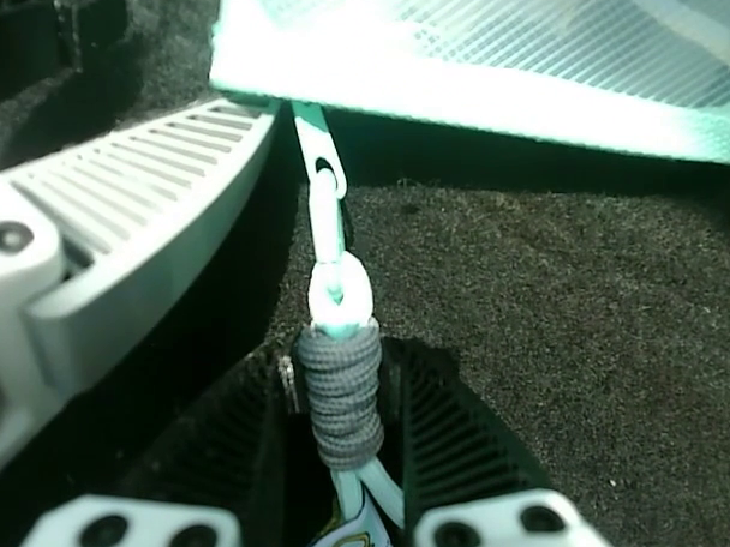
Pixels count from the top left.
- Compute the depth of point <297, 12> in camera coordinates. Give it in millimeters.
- Approximately 113mm.
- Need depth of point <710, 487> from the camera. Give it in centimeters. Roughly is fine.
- Estimated at 16cm.
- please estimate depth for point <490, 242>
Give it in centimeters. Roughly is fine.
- About 14cm.
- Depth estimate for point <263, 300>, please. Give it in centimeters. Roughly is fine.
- The depth is 14cm.
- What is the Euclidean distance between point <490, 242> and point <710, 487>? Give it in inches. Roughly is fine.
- Roughly 4in in a straight line.
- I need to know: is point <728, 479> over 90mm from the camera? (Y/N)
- Y.
